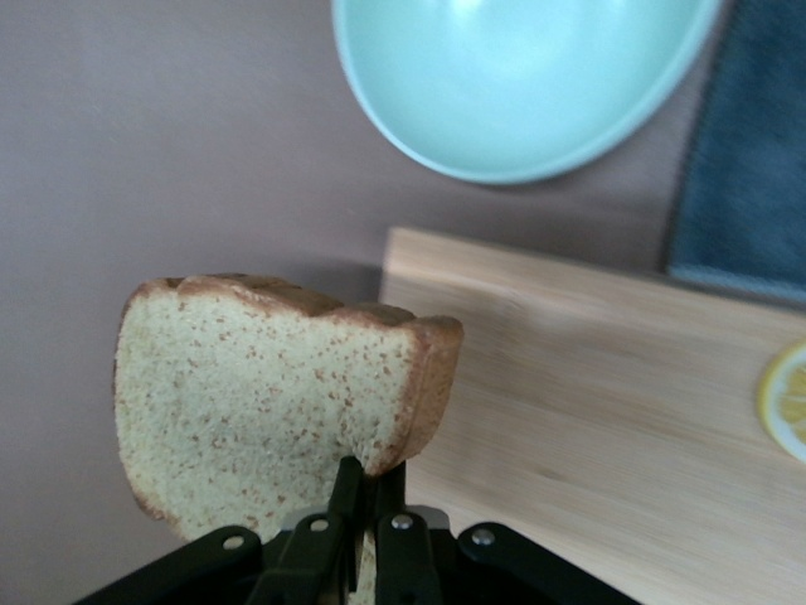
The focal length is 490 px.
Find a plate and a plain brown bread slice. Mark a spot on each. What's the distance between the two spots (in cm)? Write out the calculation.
Plate: at (491, 91), depth ~ 21.5 cm
Plain brown bread slice: at (253, 381), depth ~ 15.9 cm
Difference in the image plane ~ 14.8 cm
Depth difference = 21.5 - 15.9 = 5.6 cm
Straight-line distance = sqrt(difference in the image plane**2 + depth difference**2) = sqrt(14.8**2 + 5.6**2) = 15.8 cm
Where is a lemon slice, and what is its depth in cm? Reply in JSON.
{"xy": [782, 393], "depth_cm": 19.6}
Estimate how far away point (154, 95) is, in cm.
31.1
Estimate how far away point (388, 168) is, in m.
0.258
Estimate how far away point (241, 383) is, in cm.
16.1
